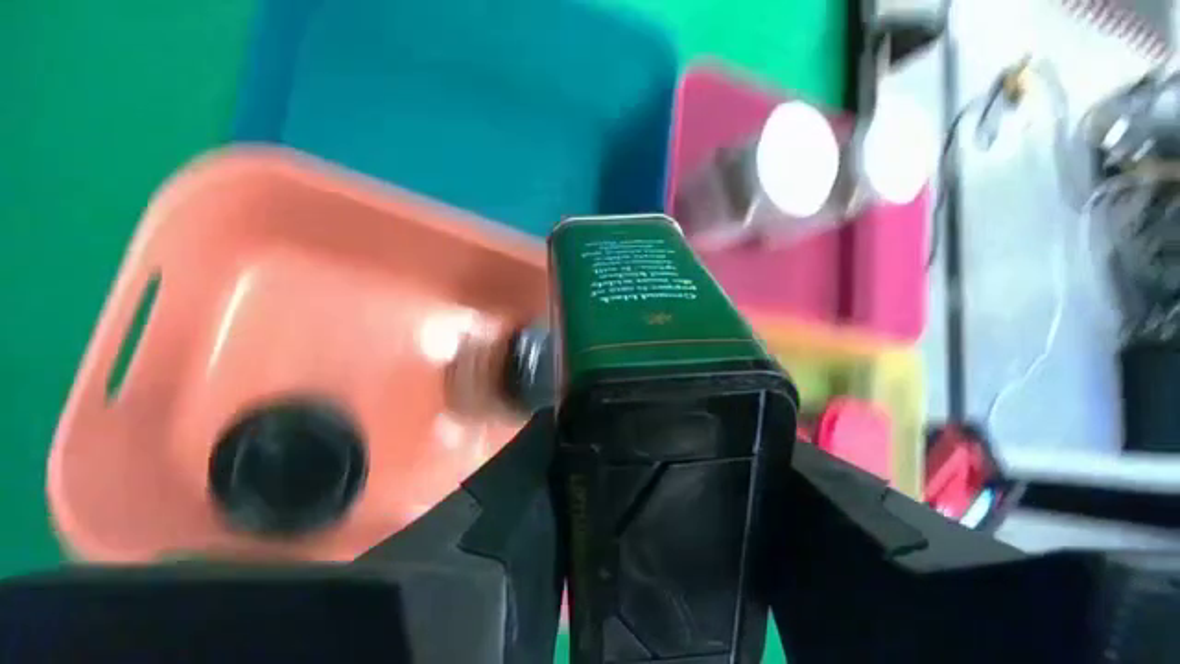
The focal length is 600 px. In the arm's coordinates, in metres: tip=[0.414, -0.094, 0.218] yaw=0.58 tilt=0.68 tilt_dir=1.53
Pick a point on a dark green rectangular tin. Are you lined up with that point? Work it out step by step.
Dark green rectangular tin: pixel (657, 351)
Spot straight below the gripper: (433, 441)
Offset right in the picture ≈ -0.015 m (measured in the arm's xy plane; from this camera angle, the point appears right of the landing spot)
Offset up in the picture ≈ 0.011 m
Picture right, in the arm's axes = (cos(yaw), sin(yaw)) = (cos(0.58), sin(0.58)) = (0.836, 0.548)
Picture up, in the arm's axes = (-sin(yaw), cos(yaw)) = (-0.548, 0.836)
Move = offset right × picture right + offset up × picture up = -0.015 × (0.836, 0.548) + 0.011 × (-0.548, 0.836) = (-0.019, 0.001) m
New position = tip + move = (0.414, -0.094) + (-0.019, 0.001) = (0.395, -0.093) m
Length of the move = √((-0.019)² + 0.001²) = 0.019 m
Lined up (within 0.02 m)? 0.019 < 0.02, so yes
